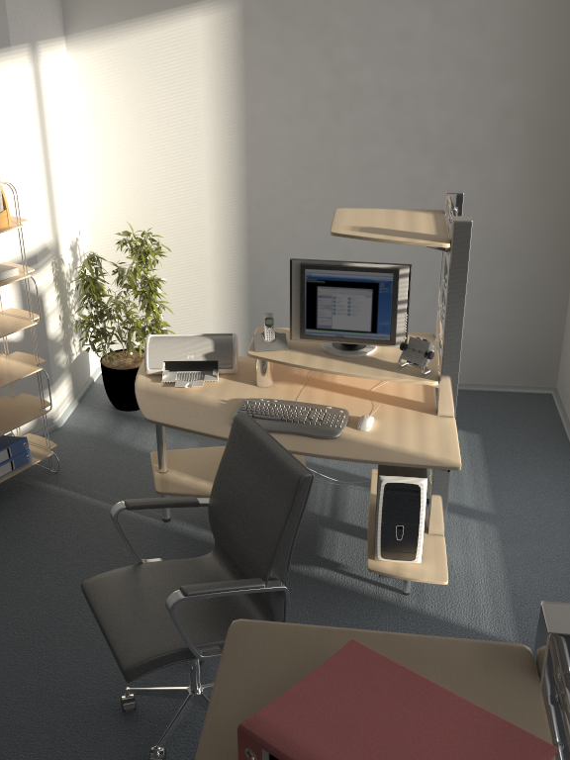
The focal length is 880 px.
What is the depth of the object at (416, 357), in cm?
370.4
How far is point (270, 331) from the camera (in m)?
3.921
